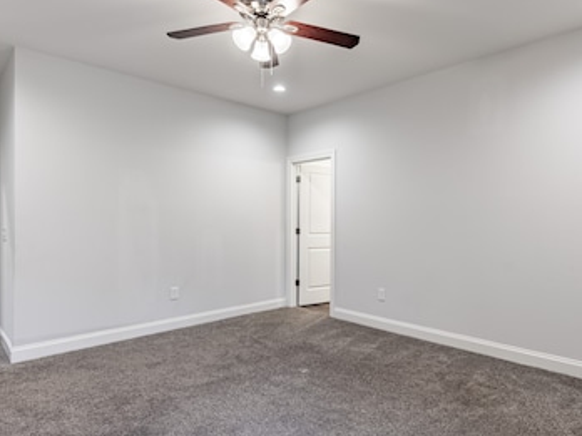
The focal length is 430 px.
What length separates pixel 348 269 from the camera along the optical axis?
492 cm

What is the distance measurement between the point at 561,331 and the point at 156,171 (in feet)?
12.9

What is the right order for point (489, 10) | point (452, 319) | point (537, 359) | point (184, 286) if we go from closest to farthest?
point (489, 10), point (537, 359), point (452, 319), point (184, 286)

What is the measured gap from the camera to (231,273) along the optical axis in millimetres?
5081

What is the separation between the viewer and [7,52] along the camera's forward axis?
3.71 metres

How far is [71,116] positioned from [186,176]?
125 cm

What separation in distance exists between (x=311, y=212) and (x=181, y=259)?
75.4 inches

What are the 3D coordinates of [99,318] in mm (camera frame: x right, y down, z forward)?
(-1774, 926, 4070)

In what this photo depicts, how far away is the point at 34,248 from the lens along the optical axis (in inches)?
146

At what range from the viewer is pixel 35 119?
146 inches

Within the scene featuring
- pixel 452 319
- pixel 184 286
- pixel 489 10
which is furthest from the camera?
pixel 184 286

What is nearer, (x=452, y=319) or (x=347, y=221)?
(x=452, y=319)

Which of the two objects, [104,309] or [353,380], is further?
[104,309]

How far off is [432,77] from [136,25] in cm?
270

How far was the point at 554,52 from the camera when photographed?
321 cm

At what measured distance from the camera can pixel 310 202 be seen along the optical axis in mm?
5756

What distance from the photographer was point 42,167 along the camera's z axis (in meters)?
3.75

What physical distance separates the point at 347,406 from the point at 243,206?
2.96m

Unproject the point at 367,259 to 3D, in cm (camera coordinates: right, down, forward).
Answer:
(85, 46, 472)

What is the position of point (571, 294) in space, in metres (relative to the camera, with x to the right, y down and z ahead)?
(2.13, 0.58, 3.17)

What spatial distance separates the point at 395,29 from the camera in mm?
3125

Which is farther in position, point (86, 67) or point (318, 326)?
point (318, 326)

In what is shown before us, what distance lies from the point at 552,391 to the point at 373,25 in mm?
2870
